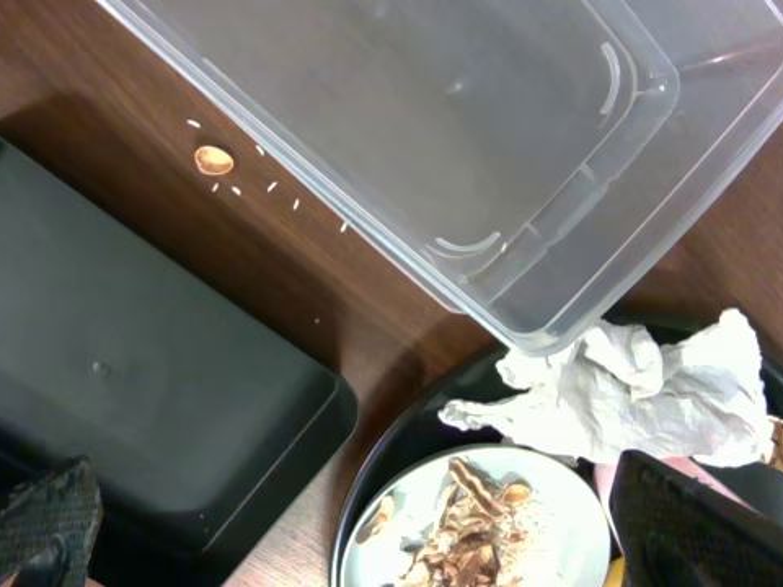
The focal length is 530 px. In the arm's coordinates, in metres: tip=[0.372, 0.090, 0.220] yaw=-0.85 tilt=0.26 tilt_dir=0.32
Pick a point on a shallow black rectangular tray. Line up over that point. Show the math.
Shallow black rectangular tray: pixel (41, 349)
Where the gripper would land: (320, 268)
Error right in the image ~ -0.166 m
Error up in the image ~ -0.048 m
Image right, in the arm's axes = (cos(yaw), sin(yaw)) = (cos(-0.85), sin(-0.85)) = (0.660, -0.751)
Image up, in the arm's axes = (-sin(yaw), cos(yaw)) = (0.751, 0.660)
Move = error right * image right + error up * image up = -0.166 * (0.660, -0.751) + (-0.048) * (0.751, 0.660) = (-0.146, 0.093) m
Target = tip + move = (0.372, 0.090) + (-0.146, 0.093) = (0.226, 0.183) m
Distance to move = sqrt((-0.146)**2 + 0.093**2) = 0.173 m
Lined up before moving (within 0.02 m)? 0.173 >= 0.02, so no
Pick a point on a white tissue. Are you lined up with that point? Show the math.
White tissue: pixel (625, 393)
Where the gripper would land: (320, 268)
Error right in the image ~ 0.182 m
Error up in the image ~ -0.070 m
Image right, in the arm's axes = (cos(yaw), sin(yaw)) = (cos(-0.85), sin(-0.85)) = (0.660, -0.751)
Image up, in the arm's axes = (-sin(yaw), cos(yaw)) = (0.751, 0.660)
Move = error right * image right + error up * image up = 0.182 * (0.660, -0.751) + (-0.070) * (0.751, 0.660) = (0.068, -0.183) m
Target = tip + move = (0.372, 0.090) + (0.068, -0.183) = (0.440, -0.093) m
Distance to move = sqrt(0.068**2 + (-0.183)**2) = 0.195 m
Lined up (within 0.02 m)? 0.195 >= 0.02, so no
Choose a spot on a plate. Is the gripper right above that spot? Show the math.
Plate: pixel (571, 516)
Where the gripper would land: (320, 268)
Error right in the image ~ 0.171 m
Error up in the image ~ -0.170 m
Image right, in the arm's axes = (cos(yaw), sin(yaw)) = (cos(-0.85), sin(-0.85)) = (0.660, -0.751)
Image up, in the arm's axes = (-sin(yaw), cos(yaw)) = (0.751, 0.660)
Move = error right * image right + error up * image up = 0.171 * (0.660, -0.751) + (-0.170) * (0.751, 0.660) = (-0.015, -0.241) m
Target = tip + move = (0.372, 0.090) + (-0.015, -0.241) = (0.357, -0.151) m
Distance to move = sqrt((-0.015)**2 + (-0.241)**2) = 0.241 m
Lined up (within 0.02 m)? 0.241 >= 0.02, so no
